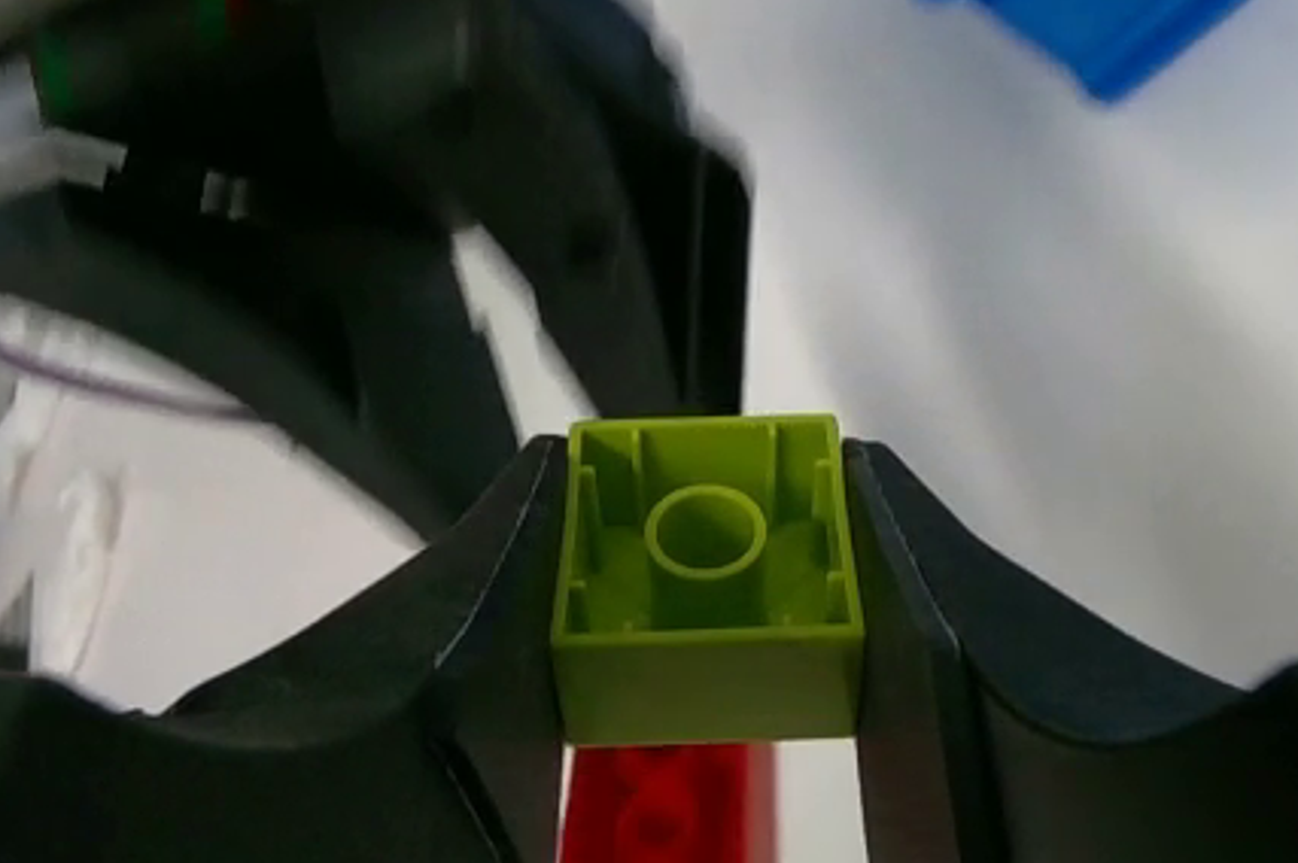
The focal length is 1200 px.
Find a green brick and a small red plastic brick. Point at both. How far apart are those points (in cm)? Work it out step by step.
Green brick: at (706, 594), depth ~ 12.3 cm
Small red plastic brick: at (667, 828), depth ~ 19.2 cm
Gap in the image plane ~ 5.5 cm
Depth gap = 19.2 - 12.3 = 6.9 cm
Straight-line distance = sqrt(gap in the image plane**2 + depth gap**2) = sqrt(5.5**2 + 6.9**2) = 8.8 cm
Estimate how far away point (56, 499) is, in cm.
93.9
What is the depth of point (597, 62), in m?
0.163
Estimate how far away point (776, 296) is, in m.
0.430
